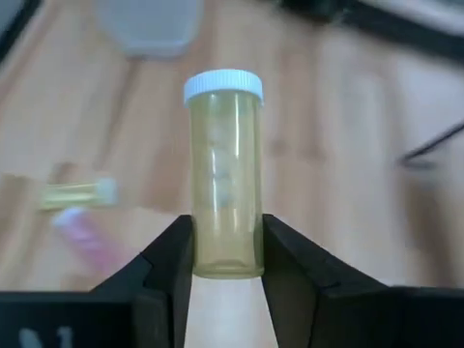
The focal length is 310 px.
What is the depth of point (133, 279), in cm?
6.3
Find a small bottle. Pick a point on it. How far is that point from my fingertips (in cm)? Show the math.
Where the fingertips would meet: at (223, 229), depth ≈ 10.9 cm
Small bottle: at (223, 97), depth ≈ 9.6 cm
Ahead = object depth − fingertip depth = 9.6 − 10.9 = -1.3 cm
Right of the fingertips ≈ -0.1 cm
Down from the fingertips ≈ -4.3 cm
Distance = √(ahead² + right² + down²) = √((-1.3)² + (-0.1)² + (-4.3)²) = 4.5 cm
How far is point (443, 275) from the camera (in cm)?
33.6
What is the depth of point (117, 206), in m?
0.31
